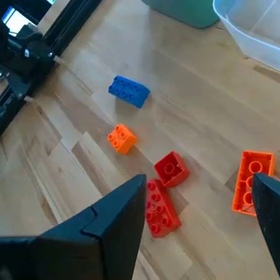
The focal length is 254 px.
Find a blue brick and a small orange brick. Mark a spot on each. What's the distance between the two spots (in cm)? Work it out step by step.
Blue brick: at (128, 90), depth ≈ 39.0 cm
Small orange brick: at (121, 139), depth ≈ 36.5 cm
Gap in the image plane ≈ 7.6 cm
Depth gap = 39.0 − 36.5 = 2.5 cm
Total distance = √(gap in the image plane² + depth gap²) = √(7.6² + 2.5²) = 8.0 cm
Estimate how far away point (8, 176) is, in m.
0.50
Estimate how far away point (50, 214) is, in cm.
41.4
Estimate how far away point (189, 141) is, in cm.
33.3
